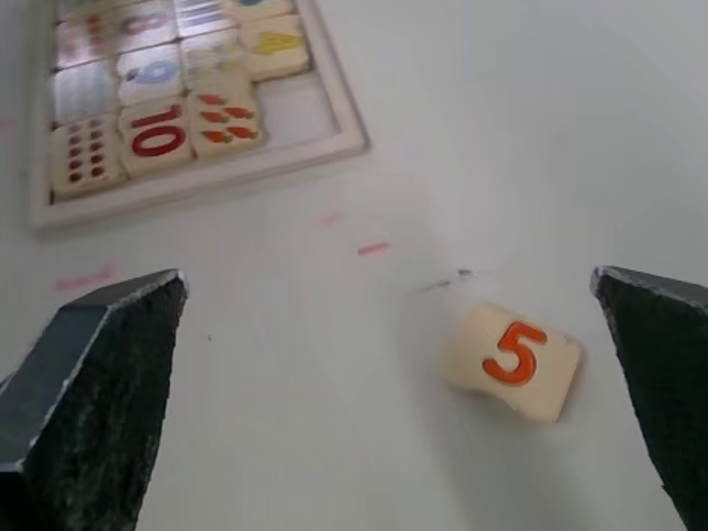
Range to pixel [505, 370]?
approximately 17.3 cm
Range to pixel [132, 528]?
approximately 7.4 cm
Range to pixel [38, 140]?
approximately 23.2 cm
